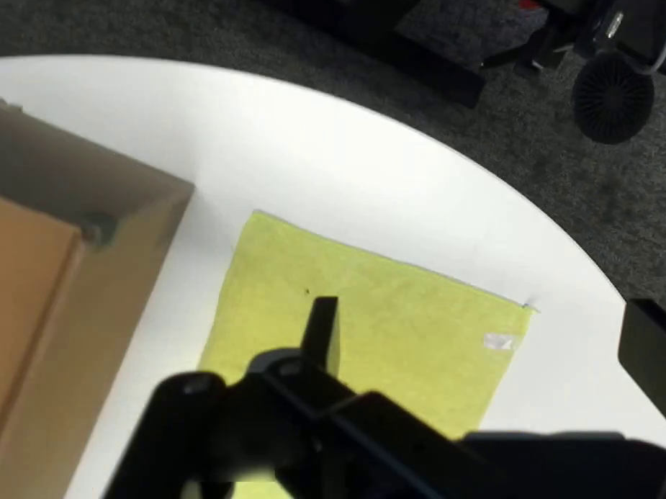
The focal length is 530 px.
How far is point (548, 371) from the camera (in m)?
0.59
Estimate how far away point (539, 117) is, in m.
1.34
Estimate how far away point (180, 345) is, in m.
0.51
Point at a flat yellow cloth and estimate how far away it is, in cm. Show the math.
Pixel: (387, 291)
Edges: (222, 289), (498, 385)
Apparent size = sqrt((498 - 222)^2 + (385 - 289)^2) = 292 px
True size ≈ 31.0 cm
Depth = focal length * true size / apparent size = 530 * 31.0 / 292 = 56.3 cm
